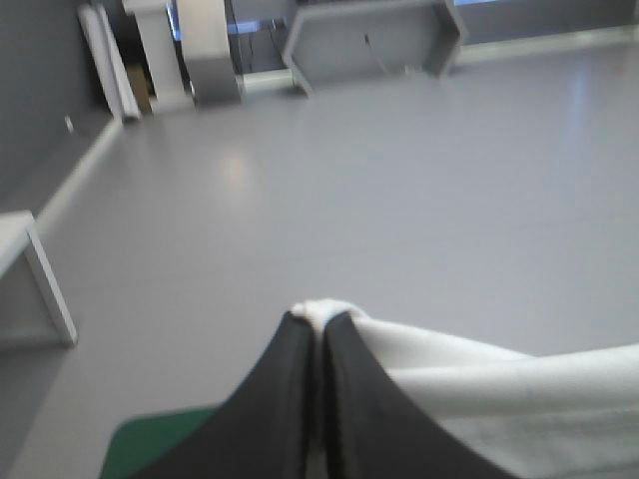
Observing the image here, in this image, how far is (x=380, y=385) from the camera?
8.3 cm

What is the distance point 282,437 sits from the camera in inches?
2.65

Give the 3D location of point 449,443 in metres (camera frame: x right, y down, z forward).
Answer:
(0.018, 0.031, 0.067)

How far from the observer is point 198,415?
808 mm

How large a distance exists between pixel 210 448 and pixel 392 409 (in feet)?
0.091

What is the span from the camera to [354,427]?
0.231 feet

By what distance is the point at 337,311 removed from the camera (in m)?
0.114

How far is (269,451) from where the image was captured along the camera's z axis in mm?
64

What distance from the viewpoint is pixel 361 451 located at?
6.4 cm

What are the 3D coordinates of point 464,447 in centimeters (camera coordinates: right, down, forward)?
(1.9, 3.0, 6.5)

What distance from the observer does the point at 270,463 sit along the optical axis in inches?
2.38

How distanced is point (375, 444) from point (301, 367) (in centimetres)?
2.6

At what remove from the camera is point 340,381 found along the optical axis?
0.276 feet

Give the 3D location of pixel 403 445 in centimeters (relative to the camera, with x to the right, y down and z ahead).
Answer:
(1.2, 3.0, 6.6)
